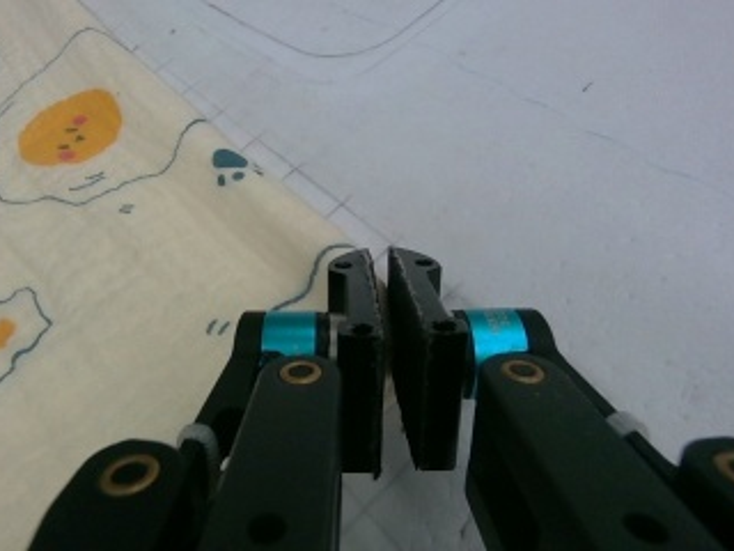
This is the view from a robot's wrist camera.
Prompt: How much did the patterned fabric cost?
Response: The photo doesn't show what the fabric cost, so I can't tell.

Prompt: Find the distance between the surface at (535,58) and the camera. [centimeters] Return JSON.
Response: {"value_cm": 15.1}

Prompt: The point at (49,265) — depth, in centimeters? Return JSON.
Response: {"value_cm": 14.1}

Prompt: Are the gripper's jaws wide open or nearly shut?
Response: Nearly shut

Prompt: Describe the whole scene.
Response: A black gripper with bright blue metallic parts reaches in from the bottom of the view. On the left is a cream fabric printed with orange shapes with little faces, dark blue wavy outlines and a paw-like mark. The rest of the surface is pale and greyish white, with some thin lines and a small dark mark on it.

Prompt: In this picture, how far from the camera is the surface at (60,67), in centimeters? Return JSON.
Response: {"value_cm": 18.7}

